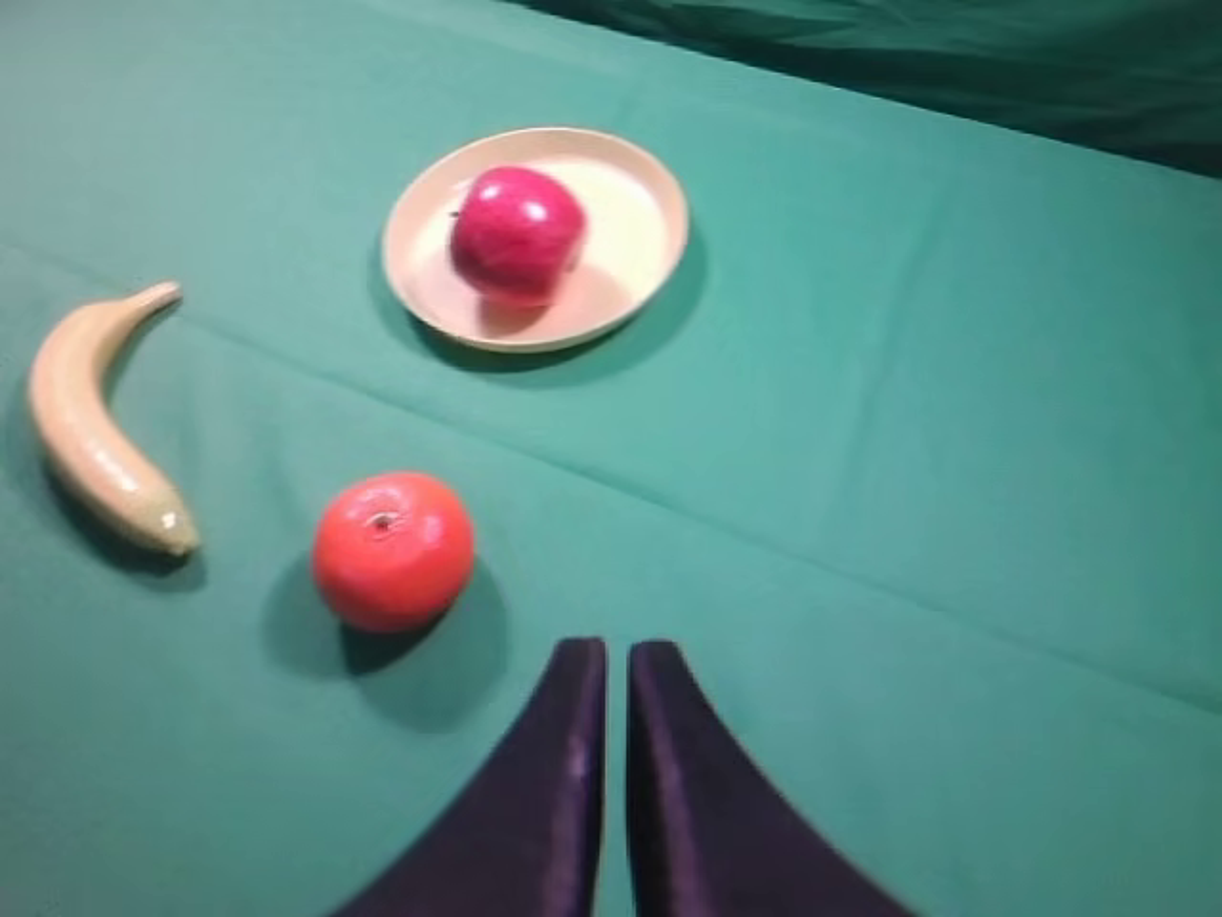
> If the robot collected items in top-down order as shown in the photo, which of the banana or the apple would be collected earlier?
the apple
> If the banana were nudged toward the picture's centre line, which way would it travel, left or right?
right
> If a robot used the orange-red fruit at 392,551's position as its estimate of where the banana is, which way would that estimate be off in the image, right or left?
right
